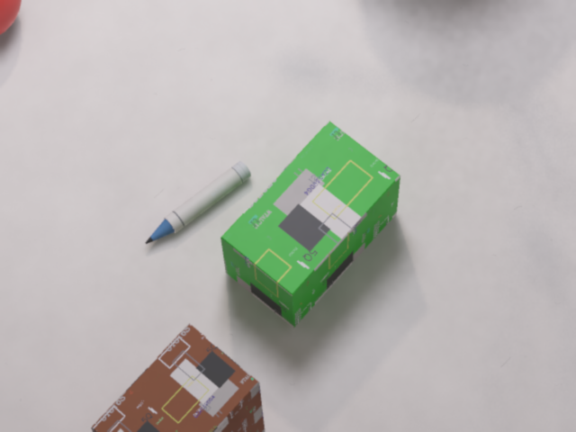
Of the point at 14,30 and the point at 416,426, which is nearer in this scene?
the point at 416,426

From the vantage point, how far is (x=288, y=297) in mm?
1327

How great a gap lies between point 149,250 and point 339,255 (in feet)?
0.51

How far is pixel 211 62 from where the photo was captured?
1.47 metres

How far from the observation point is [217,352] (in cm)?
121.9

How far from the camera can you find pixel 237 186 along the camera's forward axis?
1430 mm

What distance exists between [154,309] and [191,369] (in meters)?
0.19

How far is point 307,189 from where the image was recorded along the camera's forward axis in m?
1.34

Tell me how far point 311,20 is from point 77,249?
268 mm

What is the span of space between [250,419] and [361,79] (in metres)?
0.33

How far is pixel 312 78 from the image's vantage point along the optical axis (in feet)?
4.80

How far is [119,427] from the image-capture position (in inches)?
47.29

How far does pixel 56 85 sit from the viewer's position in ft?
4.81

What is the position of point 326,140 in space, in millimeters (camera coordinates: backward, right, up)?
(-1358, 28, 56)

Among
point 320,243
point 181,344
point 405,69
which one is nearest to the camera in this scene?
point 181,344

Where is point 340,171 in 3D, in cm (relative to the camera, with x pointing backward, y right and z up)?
(-134.9, 3.9, 3.3)

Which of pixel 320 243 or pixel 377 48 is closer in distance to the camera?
pixel 320 243
